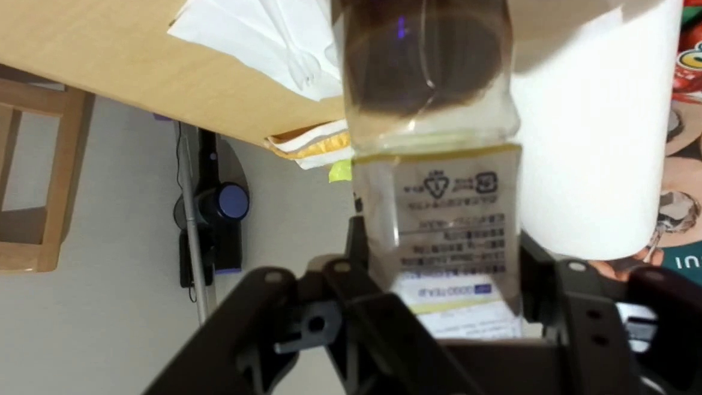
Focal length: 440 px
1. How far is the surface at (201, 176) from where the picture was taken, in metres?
It's 1.167m away.
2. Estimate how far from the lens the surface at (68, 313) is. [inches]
The depth is 37.8in.
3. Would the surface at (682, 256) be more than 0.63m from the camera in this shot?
No
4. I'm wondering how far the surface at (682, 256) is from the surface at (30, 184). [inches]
It's about 43.6in.
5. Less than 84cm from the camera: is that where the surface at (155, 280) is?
No
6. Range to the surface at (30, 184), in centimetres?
It's about 91.7cm away.
